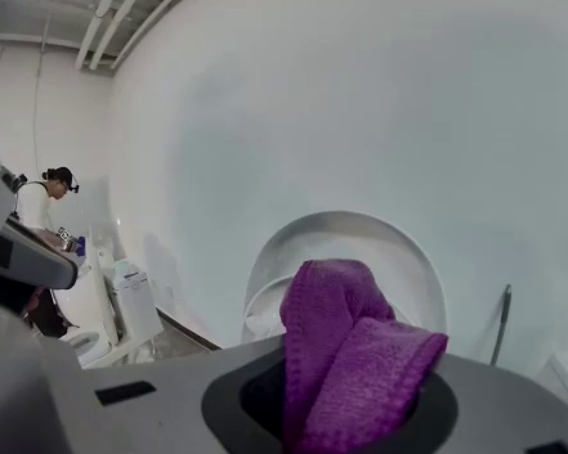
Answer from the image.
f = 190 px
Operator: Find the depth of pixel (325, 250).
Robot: 0.333m
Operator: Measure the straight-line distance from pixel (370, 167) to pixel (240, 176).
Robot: 0.513m
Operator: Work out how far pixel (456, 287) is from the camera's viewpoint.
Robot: 0.424m
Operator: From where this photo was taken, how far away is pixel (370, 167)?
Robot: 0.530m
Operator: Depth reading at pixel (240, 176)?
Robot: 0.806m
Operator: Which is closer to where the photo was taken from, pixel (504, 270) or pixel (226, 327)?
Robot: Pixel (504, 270)
